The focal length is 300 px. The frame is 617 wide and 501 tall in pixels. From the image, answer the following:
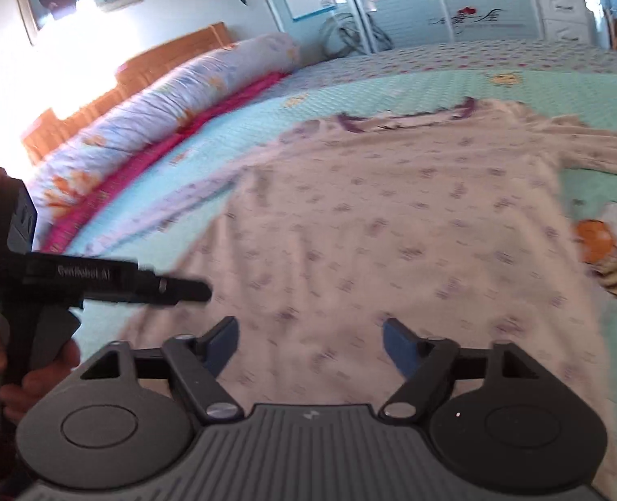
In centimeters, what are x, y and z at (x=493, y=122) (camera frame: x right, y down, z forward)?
(25.4, -17.8, 33.0)

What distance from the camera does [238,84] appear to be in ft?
3.829

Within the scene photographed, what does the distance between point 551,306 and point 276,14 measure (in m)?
2.744

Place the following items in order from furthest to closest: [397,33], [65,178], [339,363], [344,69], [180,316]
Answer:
1. [397,33]
2. [344,69]
3. [65,178]
4. [180,316]
5. [339,363]

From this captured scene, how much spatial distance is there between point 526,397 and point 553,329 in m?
0.128

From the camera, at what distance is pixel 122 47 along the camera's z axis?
1.156m

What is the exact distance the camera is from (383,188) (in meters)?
0.301

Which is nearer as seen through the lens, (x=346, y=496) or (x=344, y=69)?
(x=346, y=496)

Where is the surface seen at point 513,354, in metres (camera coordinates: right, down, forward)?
(0.060, 0.031, 0.070)

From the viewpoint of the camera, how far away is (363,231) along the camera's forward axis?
10.05 inches

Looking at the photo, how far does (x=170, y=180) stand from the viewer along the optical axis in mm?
655

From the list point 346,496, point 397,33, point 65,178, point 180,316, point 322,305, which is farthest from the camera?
point 397,33

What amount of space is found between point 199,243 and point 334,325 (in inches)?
8.45

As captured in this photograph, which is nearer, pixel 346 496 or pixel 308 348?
pixel 346 496

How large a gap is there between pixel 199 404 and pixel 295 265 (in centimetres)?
19.3

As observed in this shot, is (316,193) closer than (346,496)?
No

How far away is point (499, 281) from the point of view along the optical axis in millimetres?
172

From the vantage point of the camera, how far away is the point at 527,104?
37.3 cm

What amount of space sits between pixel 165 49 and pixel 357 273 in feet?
5.609

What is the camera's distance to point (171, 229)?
0.434 m

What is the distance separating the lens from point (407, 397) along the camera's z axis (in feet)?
0.199

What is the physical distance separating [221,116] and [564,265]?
117.0 cm

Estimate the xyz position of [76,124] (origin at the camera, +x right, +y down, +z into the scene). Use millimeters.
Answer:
(-1065, -575, 980)
